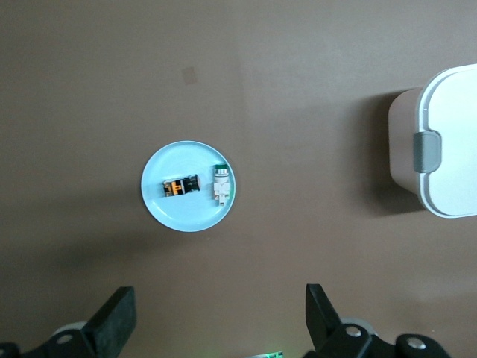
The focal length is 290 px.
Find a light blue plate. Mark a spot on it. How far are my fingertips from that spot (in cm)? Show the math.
Where the fingertips would meet: pixel (222, 291), depth ≈ 16.4 cm
Light blue plate: pixel (191, 212), depth ≈ 59.8 cm
Ahead = object depth - fingertip depth = 59.8 - 16.4 = 43.4 cm
Right of the fingertips ≈ -9.3 cm
Down from the fingertips ≈ 0.0 cm
Straight-line distance = √(ahead² + right² + down²) = √(43.4² + (-9.3)² + 0.0²) = 44.4 cm
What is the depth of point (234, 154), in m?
0.583
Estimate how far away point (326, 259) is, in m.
0.640
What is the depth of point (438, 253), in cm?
65.2
